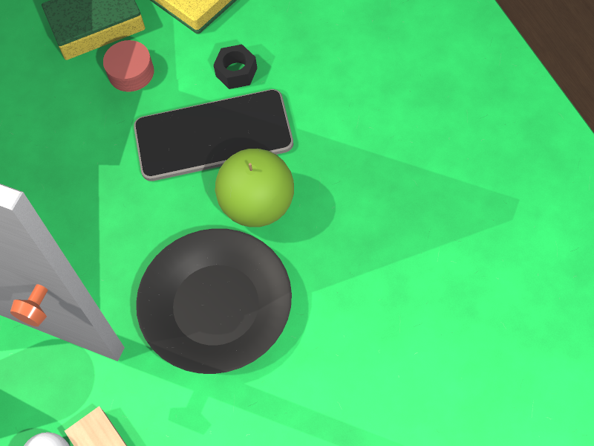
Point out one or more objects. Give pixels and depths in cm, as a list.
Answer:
- nut (232, 58): 100.9 cm
- sponge (90, 23): 101.3 cm

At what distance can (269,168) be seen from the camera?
0.882 m

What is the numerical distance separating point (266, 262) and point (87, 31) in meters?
0.325

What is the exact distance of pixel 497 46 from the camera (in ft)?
3.307

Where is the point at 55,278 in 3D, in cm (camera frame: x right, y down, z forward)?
(-17.8, 4.1, 70.9)

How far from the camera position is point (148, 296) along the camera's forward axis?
887mm

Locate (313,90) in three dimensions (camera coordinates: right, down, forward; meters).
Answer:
(0.017, -0.137, 0.996)

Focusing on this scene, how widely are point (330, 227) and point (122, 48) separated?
0.295m

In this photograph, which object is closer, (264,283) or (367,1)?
(264,283)

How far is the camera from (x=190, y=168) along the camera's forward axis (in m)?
0.954

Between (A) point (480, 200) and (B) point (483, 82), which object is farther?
(B) point (483, 82)

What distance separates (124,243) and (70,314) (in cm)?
15.4

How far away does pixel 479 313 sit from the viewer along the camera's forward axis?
2.878 ft

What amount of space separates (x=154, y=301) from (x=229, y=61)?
278 millimetres

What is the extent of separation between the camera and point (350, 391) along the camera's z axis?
85.1 cm

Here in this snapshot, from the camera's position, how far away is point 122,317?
0.895 metres

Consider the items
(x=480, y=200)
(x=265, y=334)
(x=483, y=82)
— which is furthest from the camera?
(x=483, y=82)

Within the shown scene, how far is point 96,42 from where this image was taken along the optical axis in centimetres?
102.7
